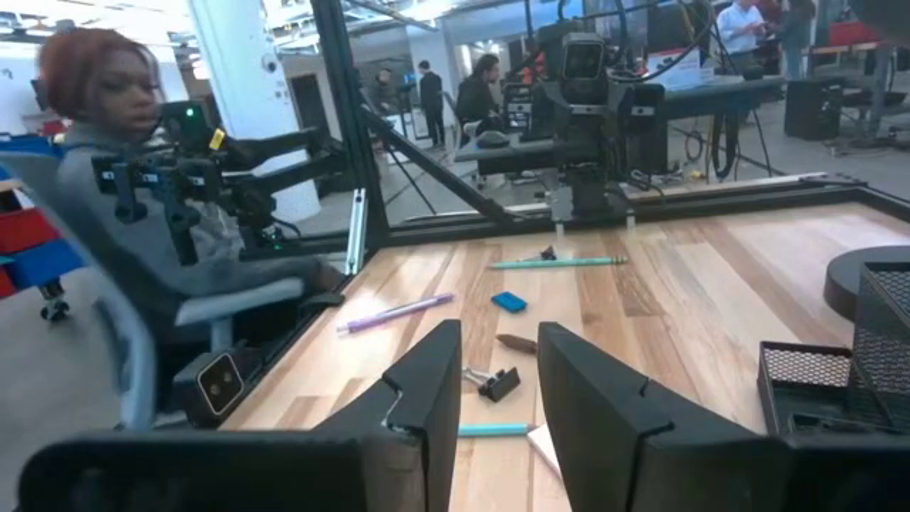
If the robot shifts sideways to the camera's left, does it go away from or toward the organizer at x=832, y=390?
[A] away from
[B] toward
[A]
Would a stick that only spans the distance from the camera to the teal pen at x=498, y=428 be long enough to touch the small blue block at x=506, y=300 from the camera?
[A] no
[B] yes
[A]
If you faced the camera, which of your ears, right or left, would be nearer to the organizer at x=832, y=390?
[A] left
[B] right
[A]
